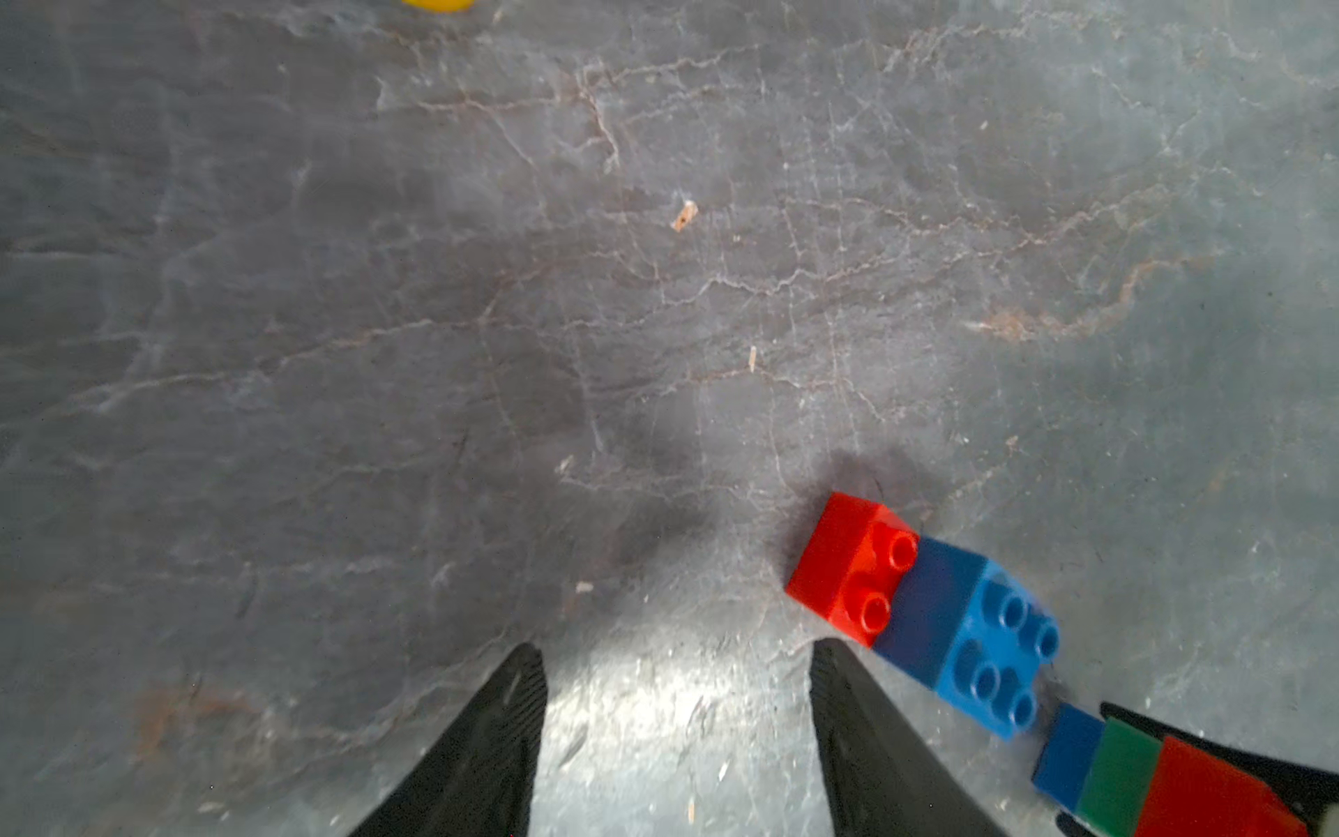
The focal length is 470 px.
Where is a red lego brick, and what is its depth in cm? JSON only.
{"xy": [858, 559], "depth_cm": 12.0}
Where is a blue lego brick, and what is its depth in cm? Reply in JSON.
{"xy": [969, 635], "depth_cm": 10.8}
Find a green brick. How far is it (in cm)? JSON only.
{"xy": [1127, 751], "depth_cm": 15.4}
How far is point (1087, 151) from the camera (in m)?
0.184
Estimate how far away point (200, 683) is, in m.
0.086
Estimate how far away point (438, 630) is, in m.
0.101
